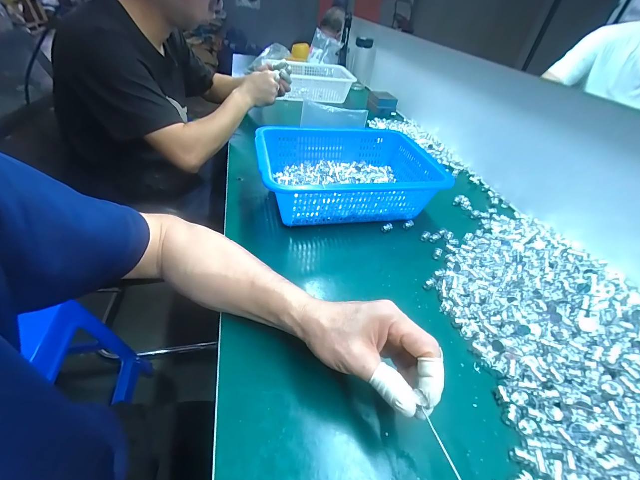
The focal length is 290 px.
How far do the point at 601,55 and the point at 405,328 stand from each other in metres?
1.487

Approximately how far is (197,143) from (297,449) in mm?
585

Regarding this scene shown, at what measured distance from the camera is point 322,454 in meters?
0.251

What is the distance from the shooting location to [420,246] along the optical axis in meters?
0.483

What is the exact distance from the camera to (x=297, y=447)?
0.826 feet

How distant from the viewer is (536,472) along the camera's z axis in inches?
9.83

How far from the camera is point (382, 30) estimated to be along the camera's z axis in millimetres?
1001

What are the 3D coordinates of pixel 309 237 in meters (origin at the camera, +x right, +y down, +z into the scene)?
(-0.017, -0.004, 0.478)

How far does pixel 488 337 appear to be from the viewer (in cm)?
34.3

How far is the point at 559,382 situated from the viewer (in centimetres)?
29.1

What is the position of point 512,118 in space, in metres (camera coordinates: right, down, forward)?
(0.685, -0.433, 1.039)

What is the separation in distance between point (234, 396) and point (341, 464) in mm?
112

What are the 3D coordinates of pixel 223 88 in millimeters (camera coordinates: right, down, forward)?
(-297, -467, 897)

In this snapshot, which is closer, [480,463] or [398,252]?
[480,463]

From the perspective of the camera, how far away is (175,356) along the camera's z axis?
41.68 inches

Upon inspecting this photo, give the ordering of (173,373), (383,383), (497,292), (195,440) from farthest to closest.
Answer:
(173,373) → (195,440) → (497,292) → (383,383)

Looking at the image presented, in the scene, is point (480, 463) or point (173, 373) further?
point (173, 373)

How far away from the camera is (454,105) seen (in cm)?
111.5

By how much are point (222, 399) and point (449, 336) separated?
26.4 cm

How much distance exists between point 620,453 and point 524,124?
1.078 meters

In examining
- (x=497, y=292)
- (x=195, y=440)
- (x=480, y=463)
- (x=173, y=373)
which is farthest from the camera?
(x=173, y=373)

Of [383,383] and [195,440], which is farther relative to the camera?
[195,440]

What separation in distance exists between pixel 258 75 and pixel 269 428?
2.319ft
